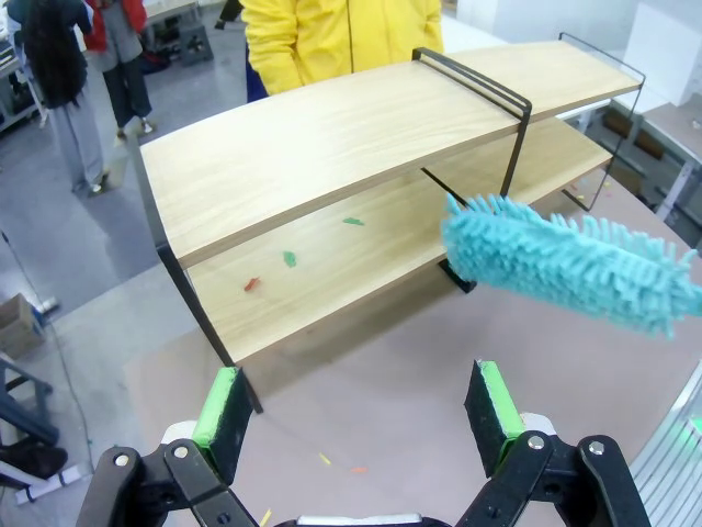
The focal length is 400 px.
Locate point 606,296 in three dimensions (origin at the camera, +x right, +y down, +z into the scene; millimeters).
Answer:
(241, 26, 322)

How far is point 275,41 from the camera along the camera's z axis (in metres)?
0.670

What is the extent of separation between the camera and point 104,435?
51.16 inches

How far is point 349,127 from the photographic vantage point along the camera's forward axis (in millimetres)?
396

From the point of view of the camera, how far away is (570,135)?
0.715 m

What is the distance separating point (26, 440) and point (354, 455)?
1.517 m

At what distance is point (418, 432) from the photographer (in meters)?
0.533

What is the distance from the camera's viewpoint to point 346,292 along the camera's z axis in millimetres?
492

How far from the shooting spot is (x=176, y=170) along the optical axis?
1.187 feet

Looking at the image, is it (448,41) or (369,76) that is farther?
(448,41)

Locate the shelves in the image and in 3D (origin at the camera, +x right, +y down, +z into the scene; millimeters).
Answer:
[330,144], at (-20, -123, 378)

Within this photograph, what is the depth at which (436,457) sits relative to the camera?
0.509 m

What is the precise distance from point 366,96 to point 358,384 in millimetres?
403

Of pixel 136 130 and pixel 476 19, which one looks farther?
pixel 136 130

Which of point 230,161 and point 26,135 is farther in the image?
point 26,135

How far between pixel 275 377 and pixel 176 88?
342.7cm

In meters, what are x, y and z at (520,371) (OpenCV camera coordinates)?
(0.271, 0.163, 0.583)

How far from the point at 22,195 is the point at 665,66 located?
4.298 metres
